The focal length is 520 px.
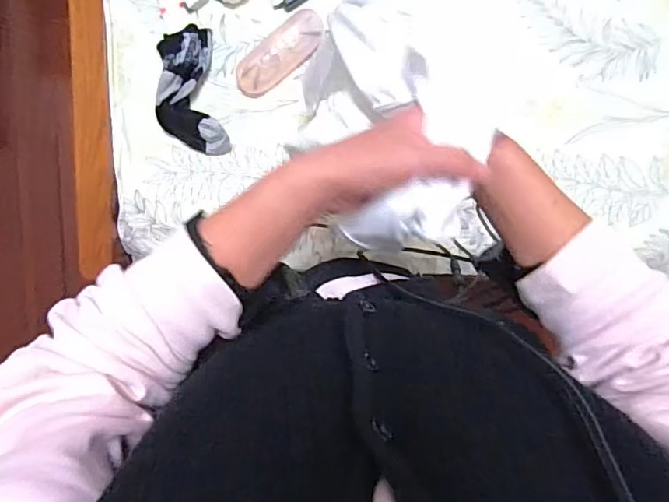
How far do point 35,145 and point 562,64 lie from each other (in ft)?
4.643

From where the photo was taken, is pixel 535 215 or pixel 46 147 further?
pixel 46 147

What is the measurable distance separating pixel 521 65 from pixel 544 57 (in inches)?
1.44

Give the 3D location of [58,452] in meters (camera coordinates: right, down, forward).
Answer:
(-0.130, 0.095, 0.235)

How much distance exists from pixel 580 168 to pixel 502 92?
0.176 metres

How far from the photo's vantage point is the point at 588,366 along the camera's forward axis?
37.0cm

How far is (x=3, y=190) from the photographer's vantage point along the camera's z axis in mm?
1461

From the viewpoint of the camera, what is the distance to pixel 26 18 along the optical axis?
1451 millimetres

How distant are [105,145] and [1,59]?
0.918 metres

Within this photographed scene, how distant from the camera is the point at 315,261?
1.790 ft

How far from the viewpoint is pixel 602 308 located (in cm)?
36.1

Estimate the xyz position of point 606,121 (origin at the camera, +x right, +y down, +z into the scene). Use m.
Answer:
(0.425, -0.204, 0.847)

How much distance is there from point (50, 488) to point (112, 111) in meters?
0.757

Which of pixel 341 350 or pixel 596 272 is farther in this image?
pixel 596 272

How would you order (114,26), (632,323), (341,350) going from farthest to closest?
(114,26)
(632,323)
(341,350)

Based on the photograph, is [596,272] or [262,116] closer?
[596,272]

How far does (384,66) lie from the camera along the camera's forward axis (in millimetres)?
383

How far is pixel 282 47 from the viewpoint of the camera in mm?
785

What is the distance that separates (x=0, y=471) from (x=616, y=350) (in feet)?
1.198

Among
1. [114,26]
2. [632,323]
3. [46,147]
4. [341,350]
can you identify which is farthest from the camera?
[46,147]

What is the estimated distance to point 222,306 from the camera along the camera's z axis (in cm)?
34.4

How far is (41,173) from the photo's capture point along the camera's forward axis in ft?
4.924

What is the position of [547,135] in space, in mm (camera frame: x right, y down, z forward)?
(329, -182, 834)
